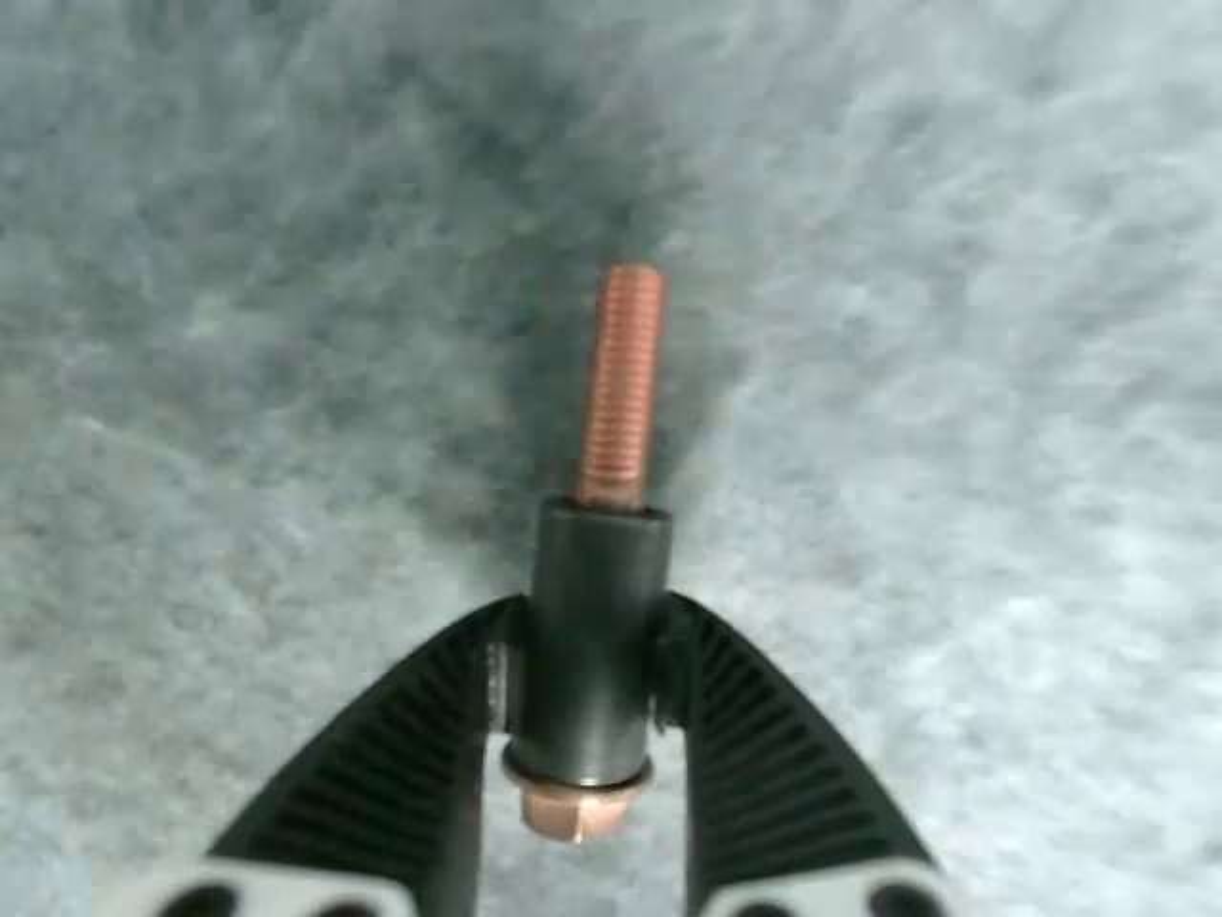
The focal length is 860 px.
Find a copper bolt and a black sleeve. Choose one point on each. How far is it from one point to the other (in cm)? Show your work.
Copper bolt: pixel (625, 383), depth ≈ 12.0 cm
Black sleeve: pixel (596, 575), depth ≈ 11.5 cm
Difference across the image ≈ 2.7 cm
Depth difference = 12.0 - 11.5 = 0.5 cm
Distance = sqrt(difference across the image^2 + depth difference^2) = sqrt(2.7^2 + 0.5^2) = 2.7 cm
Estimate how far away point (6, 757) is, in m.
0.169
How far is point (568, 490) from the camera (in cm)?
14.9
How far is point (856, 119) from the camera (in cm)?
13.1
